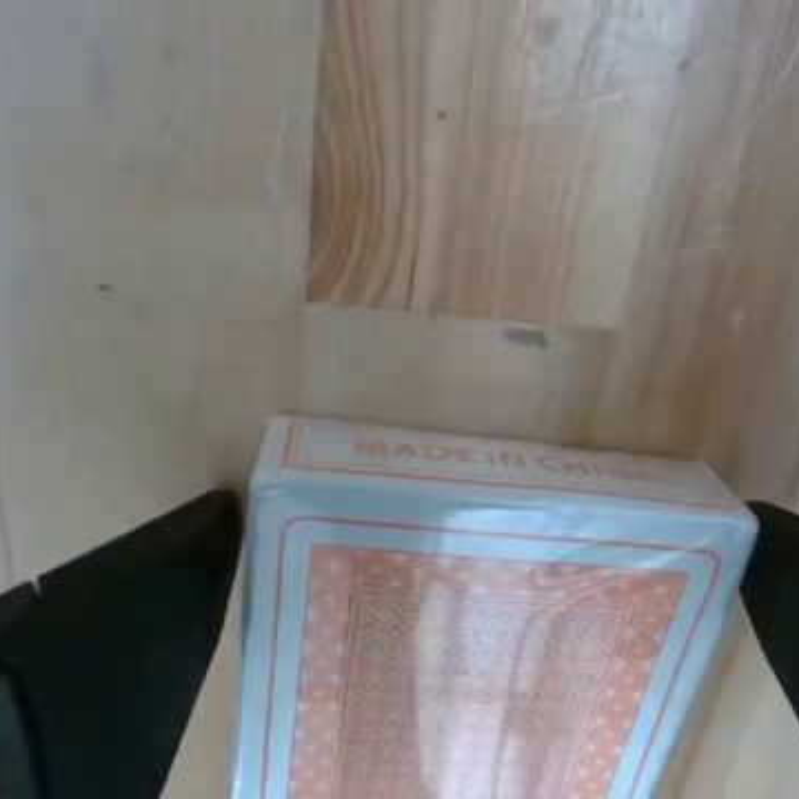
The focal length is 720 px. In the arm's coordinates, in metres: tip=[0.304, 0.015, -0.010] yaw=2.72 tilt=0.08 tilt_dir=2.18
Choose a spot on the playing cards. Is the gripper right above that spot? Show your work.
Playing cards: at (484, 611)
Where the gripper would land: (488, 525)
Offset right in the picture ≈ -0.001 m
Offset up in the picture ≈ -0.013 m
Picture right, in the arm's axes = (cos(yaw), sin(yaw)) = (cos(2.72), sin(2.72)) = (-0.912, 0.409)
Picture up, in the arm's axes = (-sin(yaw), cos(yaw)) = (-0.409, -0.912)
Move = offset right × picture right + offset up × picture up = -0.001 × (-0.912, 0.409) + (-0.013) × (-0.409, -0.912) = (0.006, 0.011) m
Goal = tip + move = (0.304, 0.015) + (0.006, 0.011) = (0.310, 0.026) m
Length of the move = √(0.006² + 0.011²) = 0.013 m
Lined up (within 0.02 m)? 0.013 < 0.02, so yes
